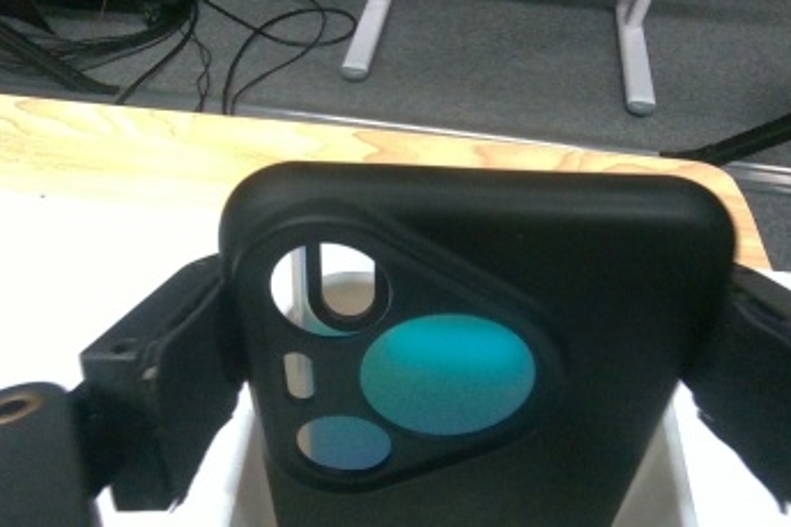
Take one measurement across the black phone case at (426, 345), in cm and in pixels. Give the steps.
True span ~ 7.5 cm
Edge pixels: (247, 345), (702, 345)
Span in pixels = 702 - 247 = 455 px
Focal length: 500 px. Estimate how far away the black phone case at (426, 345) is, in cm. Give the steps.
Depth = focal length * true span / span in pixels = 500 * 7.5 / 455 = 8.2 cm
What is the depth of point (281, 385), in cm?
8.7
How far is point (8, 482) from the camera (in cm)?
5.1
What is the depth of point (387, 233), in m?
0.07
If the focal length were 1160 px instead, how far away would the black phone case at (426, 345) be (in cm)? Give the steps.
Depth = focal length * true span / span in pixels = 1160 * 7.5 / 455 = 19.1 cm
